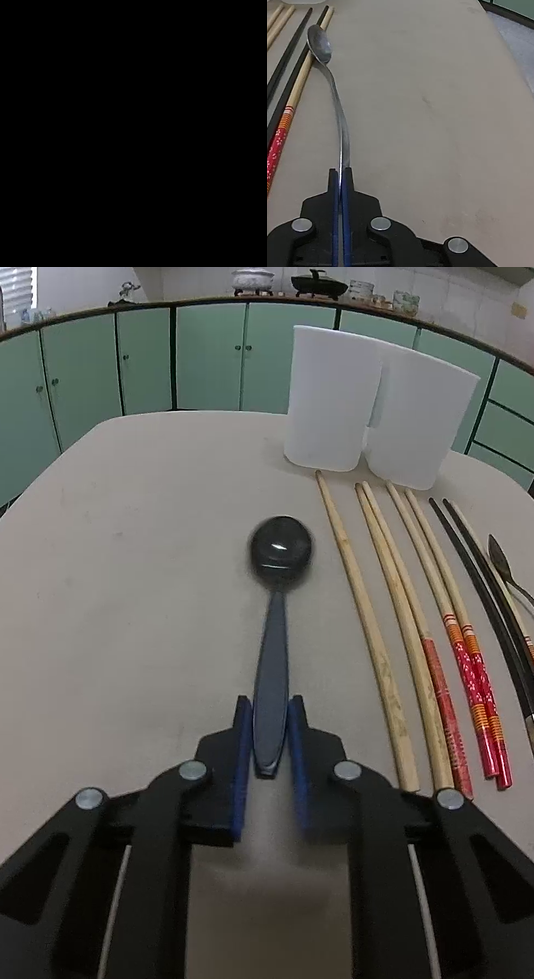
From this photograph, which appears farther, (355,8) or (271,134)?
(355,8)

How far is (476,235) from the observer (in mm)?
121

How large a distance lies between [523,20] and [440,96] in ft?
5.233

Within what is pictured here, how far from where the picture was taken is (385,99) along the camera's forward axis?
16.8 cm

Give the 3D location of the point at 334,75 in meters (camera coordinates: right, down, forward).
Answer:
(-0.048, -0.043, 0.176)

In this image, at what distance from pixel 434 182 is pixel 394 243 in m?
0.067

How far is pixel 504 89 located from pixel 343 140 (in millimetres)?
136

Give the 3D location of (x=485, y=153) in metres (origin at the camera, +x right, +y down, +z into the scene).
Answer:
(0.055, 0.013, 0.153)

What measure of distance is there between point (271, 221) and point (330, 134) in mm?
63

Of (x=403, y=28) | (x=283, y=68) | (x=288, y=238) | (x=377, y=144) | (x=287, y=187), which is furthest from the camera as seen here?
(x=403, y=28)

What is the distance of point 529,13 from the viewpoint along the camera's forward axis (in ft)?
4.311

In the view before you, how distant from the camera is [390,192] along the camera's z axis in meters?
0.130

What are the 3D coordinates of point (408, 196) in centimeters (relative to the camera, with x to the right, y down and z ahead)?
(0.5, 3.3, 13.0)

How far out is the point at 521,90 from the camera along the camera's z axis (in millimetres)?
194

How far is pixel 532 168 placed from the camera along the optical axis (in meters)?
0.150

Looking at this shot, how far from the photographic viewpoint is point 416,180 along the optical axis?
0.446ft

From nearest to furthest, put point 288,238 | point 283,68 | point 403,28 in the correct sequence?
point 288,238 < point 283,68 < point 403,28

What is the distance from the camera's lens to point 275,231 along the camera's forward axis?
0.070 metres

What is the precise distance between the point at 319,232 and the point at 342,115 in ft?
0.296

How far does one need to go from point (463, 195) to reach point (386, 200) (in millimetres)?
43

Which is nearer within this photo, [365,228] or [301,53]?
[365,228]

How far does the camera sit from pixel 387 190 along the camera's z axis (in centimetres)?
13.0

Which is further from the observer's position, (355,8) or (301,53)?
(355,8)
